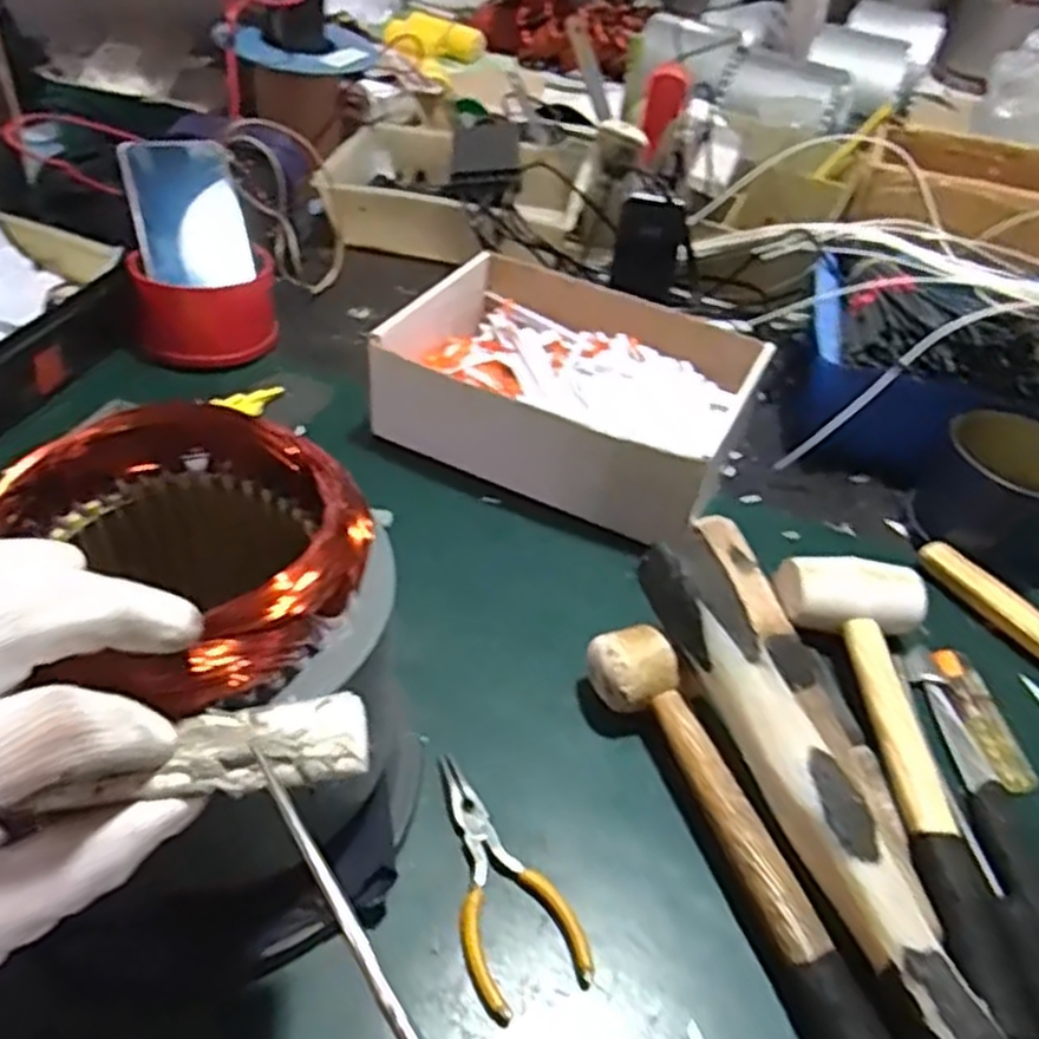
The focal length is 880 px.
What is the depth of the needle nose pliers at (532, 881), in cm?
40.9
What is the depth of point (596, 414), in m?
0.60
